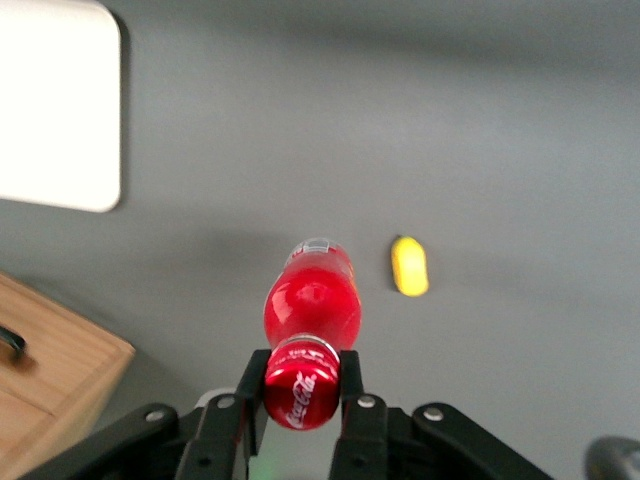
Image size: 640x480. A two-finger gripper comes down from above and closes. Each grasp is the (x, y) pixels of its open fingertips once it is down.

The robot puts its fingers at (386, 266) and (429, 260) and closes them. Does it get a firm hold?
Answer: Yes

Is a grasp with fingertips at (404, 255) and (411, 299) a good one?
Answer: No

